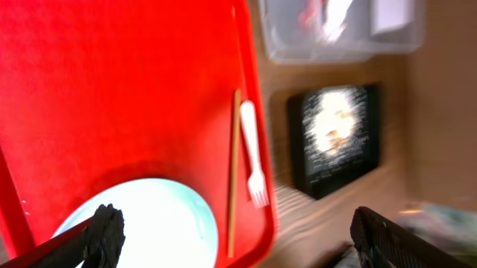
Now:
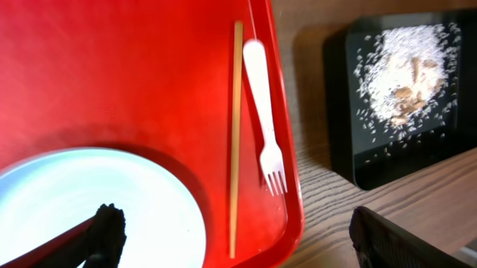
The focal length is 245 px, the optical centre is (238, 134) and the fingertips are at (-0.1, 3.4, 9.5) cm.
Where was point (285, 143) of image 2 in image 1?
[265, 170]
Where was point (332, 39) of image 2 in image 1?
[292, 101]
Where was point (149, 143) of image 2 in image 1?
[179, 173]
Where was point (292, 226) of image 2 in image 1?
[269, 230]
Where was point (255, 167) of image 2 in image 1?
[244, 188]
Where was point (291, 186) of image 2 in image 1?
[269, 200]
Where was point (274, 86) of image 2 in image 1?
[259, 131]
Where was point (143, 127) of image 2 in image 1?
[176, 162]
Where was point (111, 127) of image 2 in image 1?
[154, 163]
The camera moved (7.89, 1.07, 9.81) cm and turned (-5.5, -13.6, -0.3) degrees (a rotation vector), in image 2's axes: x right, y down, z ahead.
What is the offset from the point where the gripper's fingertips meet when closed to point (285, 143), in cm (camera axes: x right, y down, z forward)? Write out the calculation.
Same point in image 1: (265, 170)
Lens distortion: small
Corrected for the turn = (265, 170) rotated by (5.5, 13.6, 0.3) degrees = (326, 148)
Shift in x = 326 - 285 = 41 px
Pixels from centre = 326 - 238 = 88 px
Depth = (focal length * move right - pixels from centre * move ahead) / shift = (245 * 7.89 - 88 * 9.81) / 41 = (1933.05 - 863.28) / 41 = 1069.77 / 41 = 26.1 cm
Right of the camera = (x - centre x) * depth / focal length = (285 - 238) * 26.1 / 245 = 5.0 cm
Down from the camera = (y - centre y) * depth / focal length = (143 - 134) * 26.1 / 245 = 1.0 cm
From the fingertips = (right, down, depth) - fingertips = (5.0, 1.0, 26.1) - (-0.1, 3.4, 9.5) = (5.1, -2.4, 16.6) cm
Between the fingers? no
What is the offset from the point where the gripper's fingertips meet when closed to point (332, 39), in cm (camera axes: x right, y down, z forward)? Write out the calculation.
Same point in image 1: (292, 101)
Lens distortion: small
Corrected for the turn = (292, 101) rotated by (5.5, 13.6, 0.3) degrees = (360, 73)
Shift in y = 73 - 39 = 34 px
Pixels from centre = 73 - 134 = -61 px
Depth = (focal length * move down - pixels from centre * move ahead) / shift = (245 * 1.07 - (-61) * 9.81) / 34 = (262.15 - (-598.41)) / 34 = 860.56 / 34 = 25.3 cm
Right of the camera = (x - centre x) * depth / focal length = (332 - 238) * 25.3 / 245 = 9.7 cm
Down from the camera = (y - centre y) * depth / focal length = (39 - 134) * 25.3 / 245 = -9.8 cm
From the fingertips = (right, down, depth) - fingertips = (9.7, -9.8, 25.3) - (-0.1, 3.4, 9.5) = (9.8, -13.2, 15.8) cm
Between the fingers? no
